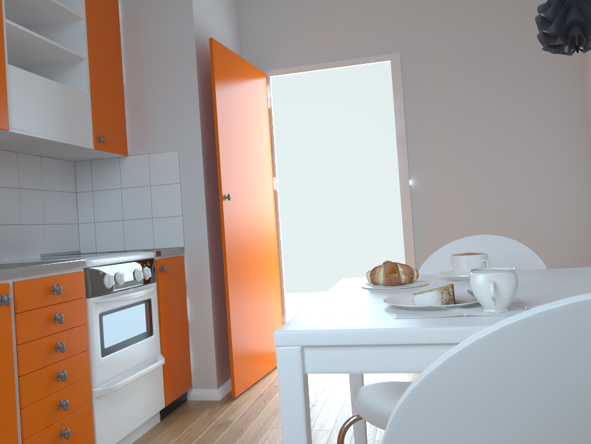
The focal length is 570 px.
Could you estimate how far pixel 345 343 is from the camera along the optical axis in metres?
0.89

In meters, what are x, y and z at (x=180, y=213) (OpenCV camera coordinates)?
(-0.66, -0.05, 3.24)

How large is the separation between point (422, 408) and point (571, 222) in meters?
3.56

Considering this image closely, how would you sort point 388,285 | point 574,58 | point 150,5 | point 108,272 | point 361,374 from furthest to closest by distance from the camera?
1. point 574,58
2. point 150,5
3. point 108,272
4. point 361,374
5. point 388,285

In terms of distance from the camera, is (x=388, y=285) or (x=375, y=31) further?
(x=375, y=31)

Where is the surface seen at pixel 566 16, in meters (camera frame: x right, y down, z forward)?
(0.62, -0.47, 1.31)

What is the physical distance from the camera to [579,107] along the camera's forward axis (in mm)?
3645

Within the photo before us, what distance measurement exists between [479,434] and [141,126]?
308cm

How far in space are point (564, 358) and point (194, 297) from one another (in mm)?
2892

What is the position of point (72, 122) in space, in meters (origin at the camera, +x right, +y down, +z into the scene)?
(-1.11, -0.49, 2.80)

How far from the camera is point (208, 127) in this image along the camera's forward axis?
3.35 metres

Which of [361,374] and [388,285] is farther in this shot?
[361,374]

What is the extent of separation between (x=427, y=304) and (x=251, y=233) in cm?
258

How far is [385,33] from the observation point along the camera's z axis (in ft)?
12.8

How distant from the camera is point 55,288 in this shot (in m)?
2.07

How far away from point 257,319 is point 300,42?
6.40ft

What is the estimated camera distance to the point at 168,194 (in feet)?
10.7

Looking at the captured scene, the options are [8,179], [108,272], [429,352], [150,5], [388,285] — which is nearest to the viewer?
[429,352]

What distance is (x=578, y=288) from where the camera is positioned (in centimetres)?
117

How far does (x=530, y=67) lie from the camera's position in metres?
3.70

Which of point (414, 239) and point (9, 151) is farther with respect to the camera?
point (414, 239)

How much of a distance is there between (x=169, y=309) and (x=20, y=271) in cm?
116

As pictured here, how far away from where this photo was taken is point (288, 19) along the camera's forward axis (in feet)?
13.3
